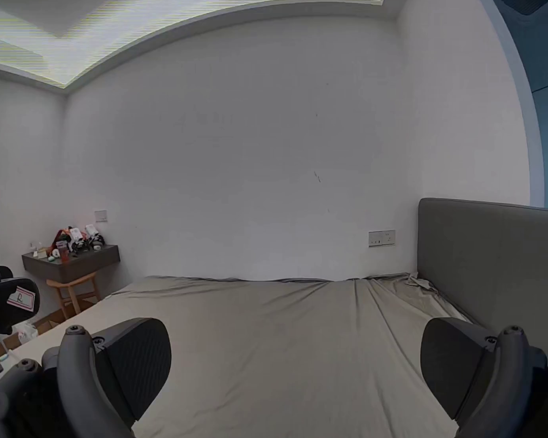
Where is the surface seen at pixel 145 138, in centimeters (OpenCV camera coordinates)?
(-99.5, -60.4, 148.6)

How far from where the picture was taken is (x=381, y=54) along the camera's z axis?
1.132m

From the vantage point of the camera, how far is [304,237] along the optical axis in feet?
4.500

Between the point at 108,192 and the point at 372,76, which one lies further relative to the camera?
the point at 108,192

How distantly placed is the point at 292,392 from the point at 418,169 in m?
1.360

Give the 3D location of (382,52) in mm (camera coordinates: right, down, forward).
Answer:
(714, -1141, 1128)

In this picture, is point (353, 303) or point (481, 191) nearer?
point (481, 191)

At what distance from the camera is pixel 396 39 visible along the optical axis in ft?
3.579

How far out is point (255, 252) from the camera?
1441 millimetres

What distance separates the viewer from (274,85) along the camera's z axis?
4.216 ft

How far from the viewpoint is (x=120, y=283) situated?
67.41 inches

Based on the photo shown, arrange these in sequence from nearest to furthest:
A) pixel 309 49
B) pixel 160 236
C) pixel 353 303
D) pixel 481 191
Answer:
pixel 481 191 < pixel 353 303 < pixel 309 49 < pixel 160 236

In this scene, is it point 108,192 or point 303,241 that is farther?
point 108,192

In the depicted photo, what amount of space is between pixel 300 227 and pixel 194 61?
57.15 inches

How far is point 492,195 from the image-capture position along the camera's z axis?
0.612 m

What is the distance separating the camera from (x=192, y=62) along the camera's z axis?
1354 mm

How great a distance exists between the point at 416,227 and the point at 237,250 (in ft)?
3.852

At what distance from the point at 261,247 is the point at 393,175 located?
3.091 feet

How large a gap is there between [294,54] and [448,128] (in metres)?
1.067

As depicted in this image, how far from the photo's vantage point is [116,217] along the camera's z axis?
1622 millimetres

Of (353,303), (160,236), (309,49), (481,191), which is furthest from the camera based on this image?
(160,236)

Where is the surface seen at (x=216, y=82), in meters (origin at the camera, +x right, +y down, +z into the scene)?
(-0.416, -0.936, 1.345)

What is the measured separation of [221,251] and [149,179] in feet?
2.541
